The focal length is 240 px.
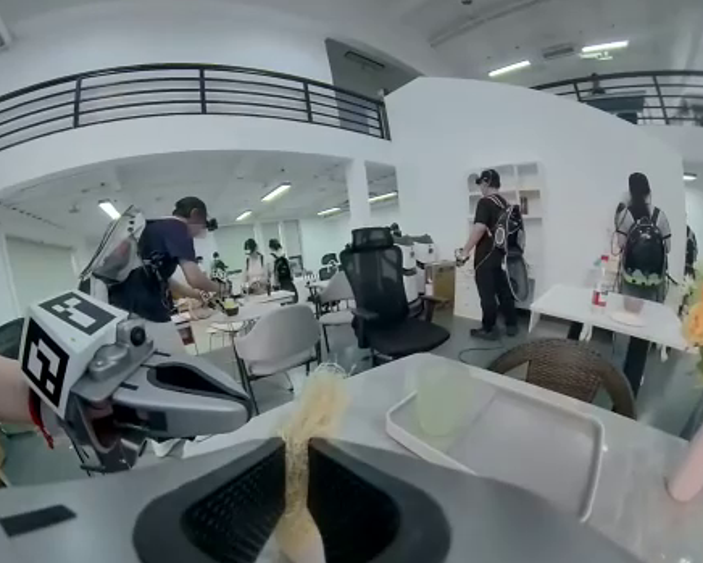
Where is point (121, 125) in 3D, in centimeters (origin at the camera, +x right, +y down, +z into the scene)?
(-218.5, -172.1, 161.7)

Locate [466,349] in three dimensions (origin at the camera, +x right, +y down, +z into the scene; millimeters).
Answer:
(1141, 627, 2291)

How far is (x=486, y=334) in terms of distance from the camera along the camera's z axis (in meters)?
2.516

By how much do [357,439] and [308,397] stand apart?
30.9 cm

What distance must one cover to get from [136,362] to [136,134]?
298.8cm

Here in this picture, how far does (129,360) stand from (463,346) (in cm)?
263.1

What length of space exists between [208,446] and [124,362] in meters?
0.302

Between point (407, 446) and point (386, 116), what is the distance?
5.006m

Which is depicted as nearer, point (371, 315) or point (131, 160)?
point (371, 315)

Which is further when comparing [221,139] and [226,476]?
[221,139]

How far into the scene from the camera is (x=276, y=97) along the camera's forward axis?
2905 mm

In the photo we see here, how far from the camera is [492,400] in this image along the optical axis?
0.409 m

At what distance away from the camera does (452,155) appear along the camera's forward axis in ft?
10.796

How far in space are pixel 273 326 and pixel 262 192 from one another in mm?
4182

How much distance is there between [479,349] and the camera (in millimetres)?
2264

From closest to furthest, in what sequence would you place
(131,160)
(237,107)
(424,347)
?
(424,347) < (131,160) < (237,107)

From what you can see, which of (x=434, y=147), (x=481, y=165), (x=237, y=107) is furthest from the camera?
(x=434, y=147)

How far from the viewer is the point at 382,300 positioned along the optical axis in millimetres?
1766

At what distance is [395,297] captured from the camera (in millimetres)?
1808

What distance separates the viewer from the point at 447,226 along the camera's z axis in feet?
11.556

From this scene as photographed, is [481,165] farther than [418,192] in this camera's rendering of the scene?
No

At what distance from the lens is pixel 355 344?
246.9cm

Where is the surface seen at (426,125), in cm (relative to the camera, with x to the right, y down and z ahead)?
(120.5, -238.1, 352.2)
